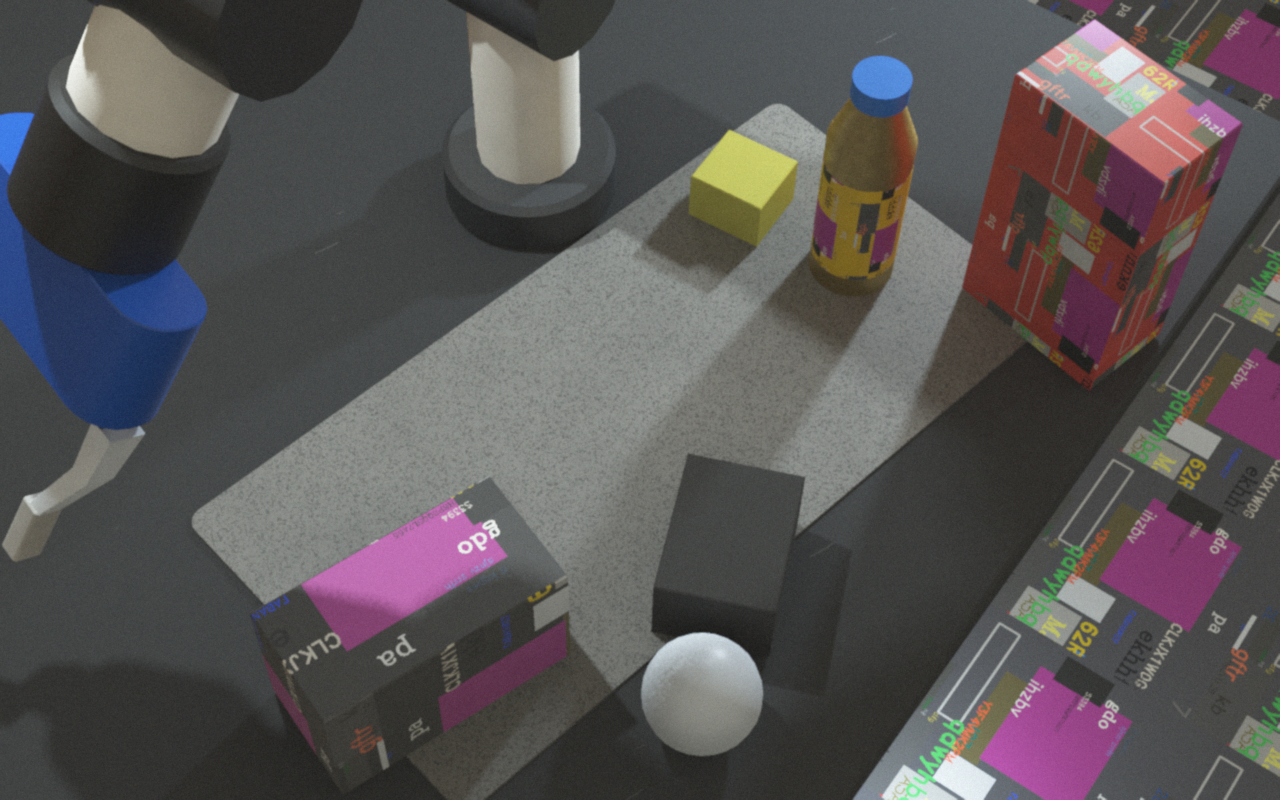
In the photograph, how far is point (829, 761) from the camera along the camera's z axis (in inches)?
35.45

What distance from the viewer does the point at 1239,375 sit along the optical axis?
1.944 m

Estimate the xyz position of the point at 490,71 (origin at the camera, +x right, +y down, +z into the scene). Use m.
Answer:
(-0.078, -0.172, 0.993)

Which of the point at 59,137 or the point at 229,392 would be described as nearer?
the point at 59,137

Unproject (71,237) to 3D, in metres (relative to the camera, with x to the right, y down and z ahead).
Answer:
(-0.208, -0.060, 0.696)

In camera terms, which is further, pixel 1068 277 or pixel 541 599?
pixel 1068 277

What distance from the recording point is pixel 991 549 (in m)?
0.969

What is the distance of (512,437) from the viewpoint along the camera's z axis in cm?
100.1

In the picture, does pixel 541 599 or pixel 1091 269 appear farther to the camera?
pixel 1091 269

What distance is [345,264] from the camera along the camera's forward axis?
106.8 cm

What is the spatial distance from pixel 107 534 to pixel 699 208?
37.0cm

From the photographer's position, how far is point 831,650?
934mm

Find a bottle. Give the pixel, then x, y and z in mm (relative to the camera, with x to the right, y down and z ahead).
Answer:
(864, 181), at (116, -113, 980)

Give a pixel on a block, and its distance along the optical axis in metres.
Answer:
(742, 187), 1.059 metres

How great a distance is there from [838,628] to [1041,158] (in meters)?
0.254

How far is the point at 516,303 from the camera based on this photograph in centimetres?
105.2

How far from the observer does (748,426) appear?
1007mm

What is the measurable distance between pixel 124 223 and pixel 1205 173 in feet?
1.690

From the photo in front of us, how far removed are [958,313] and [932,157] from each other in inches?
4.62
